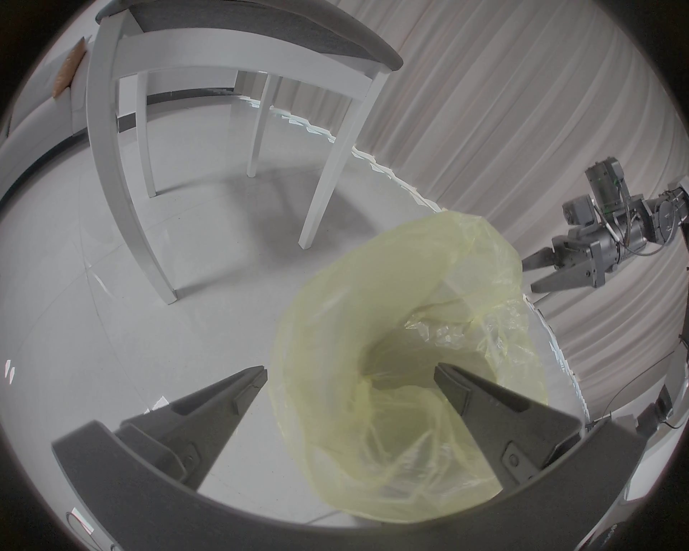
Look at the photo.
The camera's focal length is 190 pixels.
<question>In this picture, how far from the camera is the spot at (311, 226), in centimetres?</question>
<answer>42.2 cm.</answer>
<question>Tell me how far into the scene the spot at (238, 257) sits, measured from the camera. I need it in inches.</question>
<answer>15.3 in.</answer>
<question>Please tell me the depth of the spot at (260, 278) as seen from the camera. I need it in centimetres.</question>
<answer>38.3 cm.</answer>
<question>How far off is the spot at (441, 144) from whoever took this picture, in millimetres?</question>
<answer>913 mm.</answer>
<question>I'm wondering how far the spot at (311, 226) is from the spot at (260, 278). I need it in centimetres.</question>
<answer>16.6 cm.</answer>
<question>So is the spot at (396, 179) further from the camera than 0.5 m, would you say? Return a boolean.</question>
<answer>True</answer>
